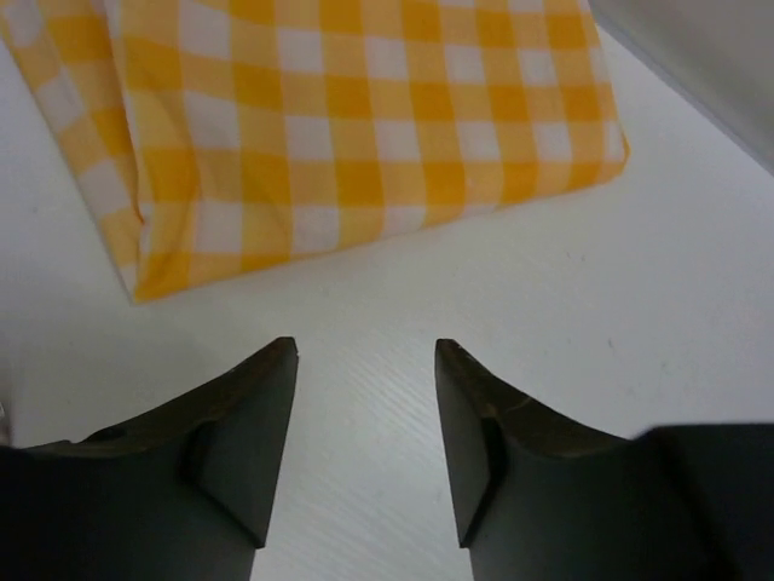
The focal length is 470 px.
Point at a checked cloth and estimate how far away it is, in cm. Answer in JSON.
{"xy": [363, 121], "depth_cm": 26.3}
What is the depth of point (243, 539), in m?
0.100
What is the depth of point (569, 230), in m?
0.318
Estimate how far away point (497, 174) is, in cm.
28.0
